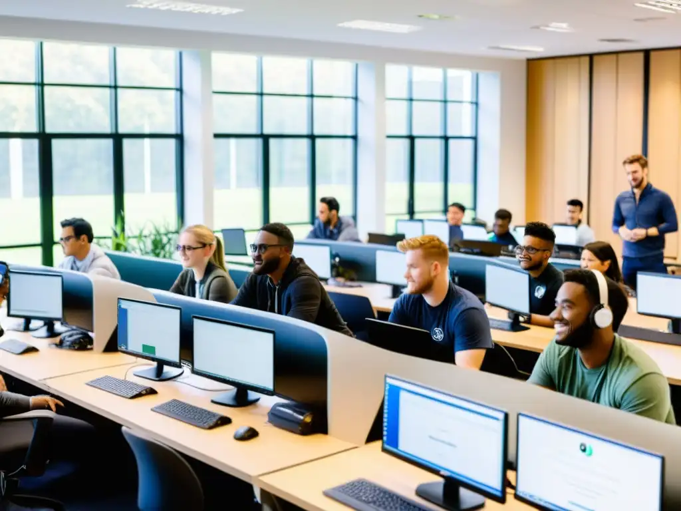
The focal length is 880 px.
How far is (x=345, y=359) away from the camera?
3.19 m

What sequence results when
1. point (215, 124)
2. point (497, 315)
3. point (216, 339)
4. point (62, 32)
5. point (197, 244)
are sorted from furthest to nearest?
1. point (215, 124)
2. point (62, 32)
3. point (497, 315)
4. point (197, 244)
5. point (216, 339)

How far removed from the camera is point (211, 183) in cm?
945

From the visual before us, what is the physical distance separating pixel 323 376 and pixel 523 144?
9456 millimetres

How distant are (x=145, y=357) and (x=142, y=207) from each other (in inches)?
209

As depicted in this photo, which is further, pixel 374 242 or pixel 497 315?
pixel 374 242

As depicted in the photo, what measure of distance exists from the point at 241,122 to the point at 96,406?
670 centimetres

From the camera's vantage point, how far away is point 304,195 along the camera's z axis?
35.2 ft

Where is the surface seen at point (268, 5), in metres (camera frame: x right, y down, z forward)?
(-0.60, -2.07, 7.32)

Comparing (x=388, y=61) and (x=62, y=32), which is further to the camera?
(x=388, y=61)

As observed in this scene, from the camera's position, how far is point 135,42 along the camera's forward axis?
340 inches

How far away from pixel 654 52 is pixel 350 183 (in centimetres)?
399

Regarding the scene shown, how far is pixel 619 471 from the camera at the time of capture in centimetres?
212

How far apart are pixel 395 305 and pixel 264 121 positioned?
21.6ft

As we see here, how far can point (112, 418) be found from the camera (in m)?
3.58

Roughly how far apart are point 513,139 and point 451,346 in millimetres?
8828

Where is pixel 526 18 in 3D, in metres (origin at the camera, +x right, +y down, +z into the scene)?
(1.72, -2.18, 8.16)

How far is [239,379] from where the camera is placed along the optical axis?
366 cm

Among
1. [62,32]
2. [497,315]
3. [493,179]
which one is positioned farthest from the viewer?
[493,179]

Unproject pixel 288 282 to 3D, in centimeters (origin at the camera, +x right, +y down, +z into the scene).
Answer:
(-25, 13, 417)

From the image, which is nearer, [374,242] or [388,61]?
[374,242]

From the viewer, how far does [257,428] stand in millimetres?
3352

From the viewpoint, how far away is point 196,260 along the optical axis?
4.84m
